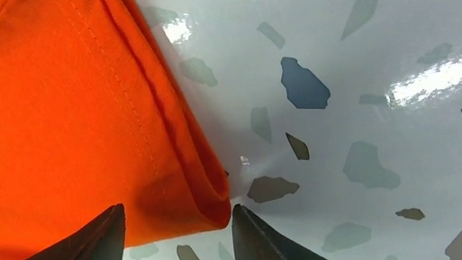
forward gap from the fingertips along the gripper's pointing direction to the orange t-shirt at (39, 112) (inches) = 1.7
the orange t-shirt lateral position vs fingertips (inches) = left: 2.5
